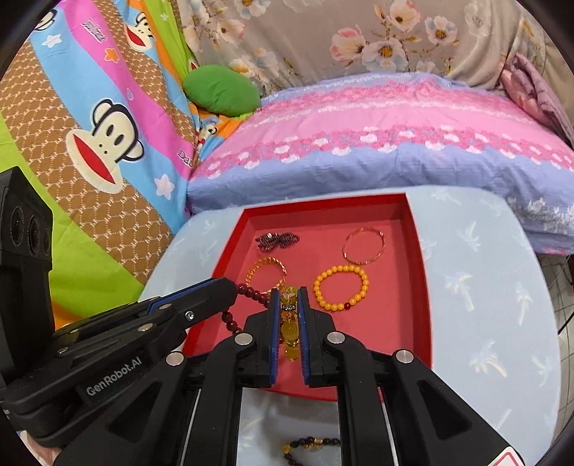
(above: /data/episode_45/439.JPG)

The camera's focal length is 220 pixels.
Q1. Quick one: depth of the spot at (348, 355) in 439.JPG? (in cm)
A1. ~6.7 centimetres.

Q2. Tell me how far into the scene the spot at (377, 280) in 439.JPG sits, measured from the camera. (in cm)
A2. ~24.3 centimetres.

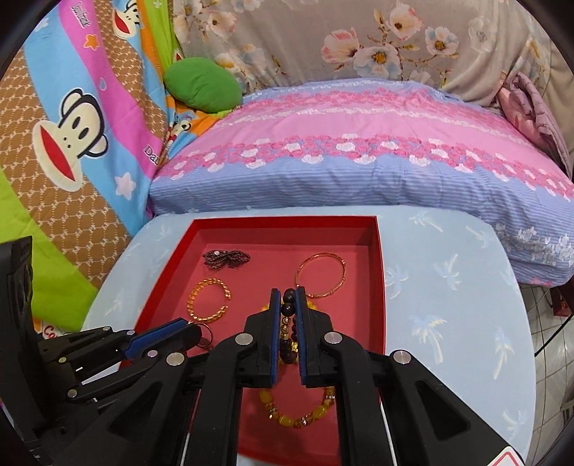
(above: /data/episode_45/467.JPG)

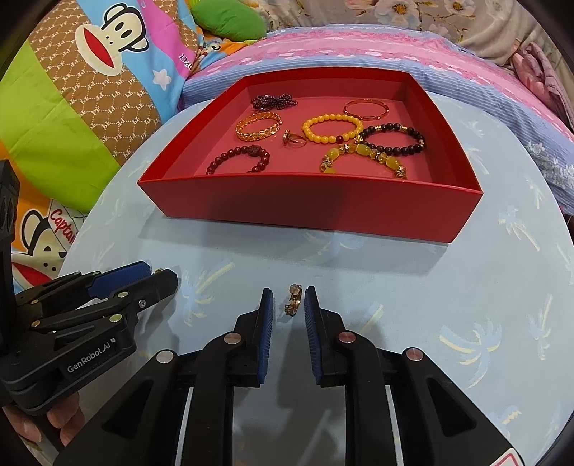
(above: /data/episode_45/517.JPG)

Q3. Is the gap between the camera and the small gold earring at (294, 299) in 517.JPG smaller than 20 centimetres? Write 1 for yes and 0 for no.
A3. 1

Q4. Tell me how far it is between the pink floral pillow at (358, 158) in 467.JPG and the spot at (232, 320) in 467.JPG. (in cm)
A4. ~31.8 centimetres.

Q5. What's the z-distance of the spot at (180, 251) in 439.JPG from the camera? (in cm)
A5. ~41.1 centimetres.

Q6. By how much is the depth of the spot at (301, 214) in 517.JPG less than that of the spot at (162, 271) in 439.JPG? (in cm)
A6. 24.7 centimetres.

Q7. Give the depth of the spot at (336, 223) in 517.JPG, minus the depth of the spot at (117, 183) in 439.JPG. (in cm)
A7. -20.6 centimetres.

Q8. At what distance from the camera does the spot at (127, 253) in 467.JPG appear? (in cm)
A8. ~36.0 centimetres.

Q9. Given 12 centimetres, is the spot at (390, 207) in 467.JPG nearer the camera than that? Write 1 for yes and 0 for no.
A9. 0

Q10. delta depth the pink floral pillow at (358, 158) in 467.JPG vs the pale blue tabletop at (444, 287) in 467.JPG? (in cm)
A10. ~15.1 centimetres.

